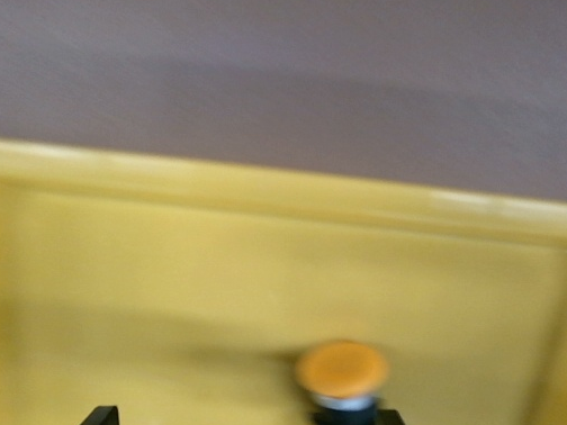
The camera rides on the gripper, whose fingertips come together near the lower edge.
Question for the scene: gripper goes 90 mm ahead in its facing direction — is the yellow tray near 156,287 still beyond it? True or false?
False
pointing at the yellow tray near 156,287: required horizontal and vertical move
50 mm to the left and 41 mm up
